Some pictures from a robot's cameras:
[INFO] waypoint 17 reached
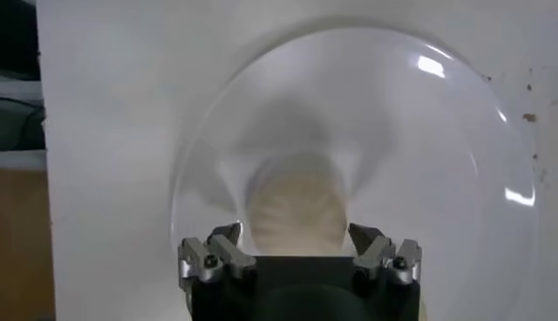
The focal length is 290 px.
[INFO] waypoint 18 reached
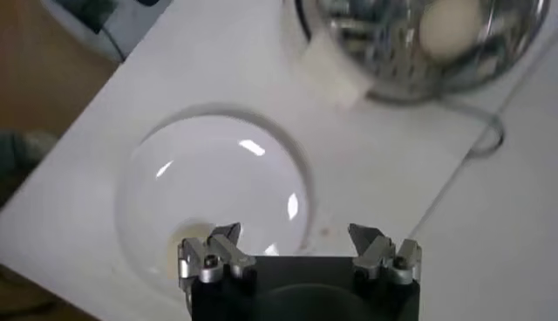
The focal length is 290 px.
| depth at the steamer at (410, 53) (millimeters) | 392 |
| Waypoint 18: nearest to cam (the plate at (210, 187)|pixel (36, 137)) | plate at (210, 187) |
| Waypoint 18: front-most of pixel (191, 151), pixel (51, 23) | pixel (191, 151) |
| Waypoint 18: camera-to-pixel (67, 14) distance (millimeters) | 926 |
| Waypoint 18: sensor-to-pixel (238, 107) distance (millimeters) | 487 |
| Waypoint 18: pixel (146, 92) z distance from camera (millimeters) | 458 |
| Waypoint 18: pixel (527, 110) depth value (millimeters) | 580 |
